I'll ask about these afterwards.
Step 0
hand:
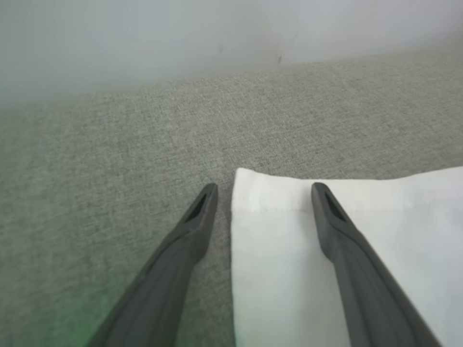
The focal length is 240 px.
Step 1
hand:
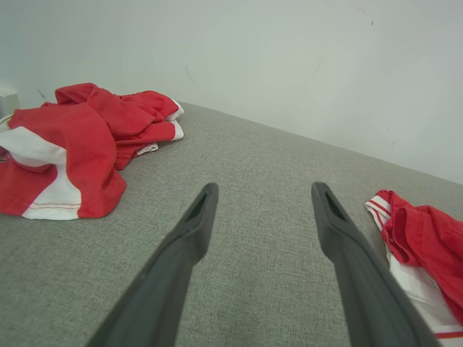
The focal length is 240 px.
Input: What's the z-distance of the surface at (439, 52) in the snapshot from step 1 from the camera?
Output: roughly 44.9 centimeters
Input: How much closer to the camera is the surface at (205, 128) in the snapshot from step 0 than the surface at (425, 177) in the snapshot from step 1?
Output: 26.8 centimeters
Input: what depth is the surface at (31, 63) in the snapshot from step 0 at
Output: roughly 22.7 centimeters
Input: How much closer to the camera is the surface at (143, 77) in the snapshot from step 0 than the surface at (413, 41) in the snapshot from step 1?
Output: 17.6 centimeters
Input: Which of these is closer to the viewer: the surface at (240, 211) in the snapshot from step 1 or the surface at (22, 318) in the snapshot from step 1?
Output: the surface at (22, 318) in the snapshot from step 1
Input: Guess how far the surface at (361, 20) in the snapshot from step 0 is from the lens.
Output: roughly 31.5 centimeters
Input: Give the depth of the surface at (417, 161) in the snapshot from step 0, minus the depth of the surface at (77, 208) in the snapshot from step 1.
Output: -9.1 centimeters
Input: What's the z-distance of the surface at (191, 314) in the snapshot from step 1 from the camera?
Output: roughly 16.2 centimeters
